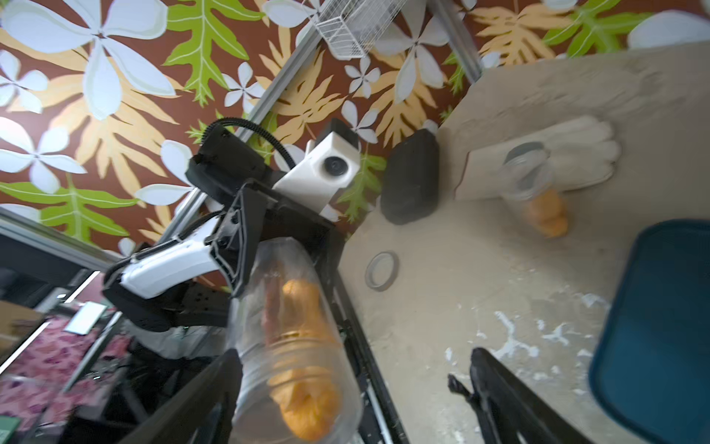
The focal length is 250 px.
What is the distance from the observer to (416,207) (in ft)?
1.86

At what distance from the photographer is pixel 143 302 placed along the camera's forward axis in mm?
400

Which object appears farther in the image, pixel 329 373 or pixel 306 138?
pixel 306 138

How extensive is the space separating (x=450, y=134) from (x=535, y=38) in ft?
0.82

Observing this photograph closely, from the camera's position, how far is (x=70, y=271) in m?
0.65

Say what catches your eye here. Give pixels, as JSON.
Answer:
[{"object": "grey-lidded jar", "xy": [531, 184]}]

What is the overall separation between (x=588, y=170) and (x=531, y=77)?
12.50 inches

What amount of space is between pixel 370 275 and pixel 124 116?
2.110 ft

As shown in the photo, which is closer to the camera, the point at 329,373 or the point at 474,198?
the point at 329,373

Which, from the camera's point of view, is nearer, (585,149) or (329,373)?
(329,373)

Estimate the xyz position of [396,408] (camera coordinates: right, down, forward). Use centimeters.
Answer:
(7.3, 29.1, 41.5)

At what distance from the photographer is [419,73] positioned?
28.53 inches

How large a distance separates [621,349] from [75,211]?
99.2 cm

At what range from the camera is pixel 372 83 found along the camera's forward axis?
2.261ft

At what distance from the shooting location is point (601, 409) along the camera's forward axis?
255mm

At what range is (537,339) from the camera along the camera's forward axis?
32.8 cm

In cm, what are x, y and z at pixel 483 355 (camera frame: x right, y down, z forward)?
(4.5, 4.4, 8.7)

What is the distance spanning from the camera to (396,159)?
690mm
